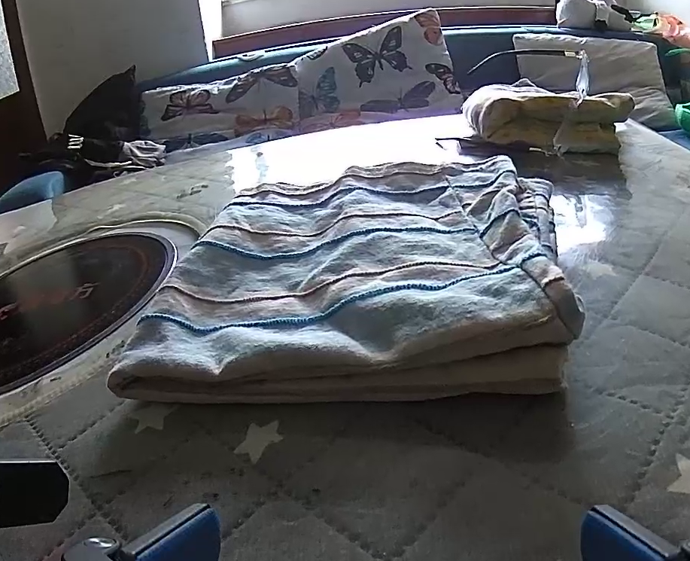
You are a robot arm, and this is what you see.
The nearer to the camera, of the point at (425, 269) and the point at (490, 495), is the point at (490, 495).
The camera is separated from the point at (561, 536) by 0.150m.
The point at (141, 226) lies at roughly 0.498m from the camera.
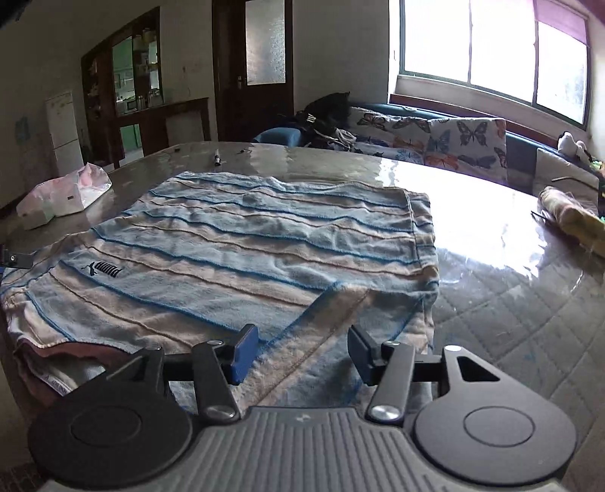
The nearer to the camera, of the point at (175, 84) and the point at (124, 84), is the point at (175, 84).
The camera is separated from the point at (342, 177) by 0.451m.
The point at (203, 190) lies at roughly 0.400m from the camera.
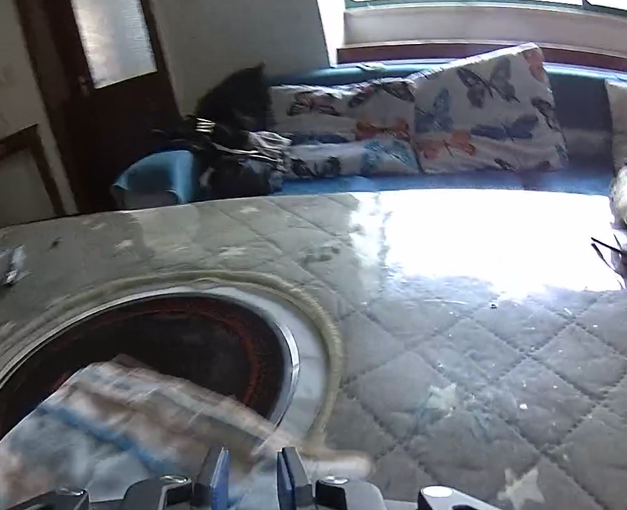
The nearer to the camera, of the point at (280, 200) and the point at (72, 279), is the point at (72, 279).
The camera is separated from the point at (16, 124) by 2.481m.
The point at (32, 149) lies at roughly 2.500m from the camera.
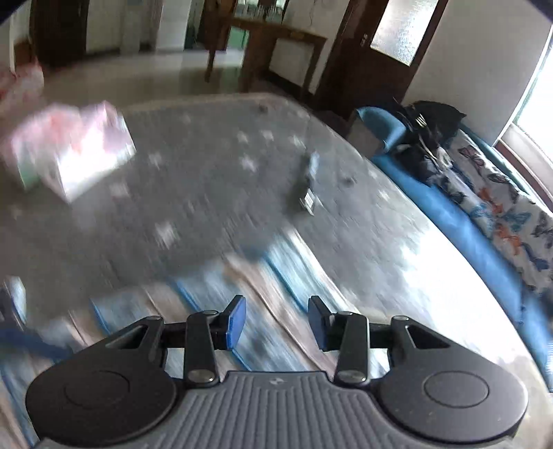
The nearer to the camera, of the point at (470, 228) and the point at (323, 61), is the point at (470, 228).
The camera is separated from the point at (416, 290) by 0.261m.
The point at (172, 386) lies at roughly 0.051m from the camera.
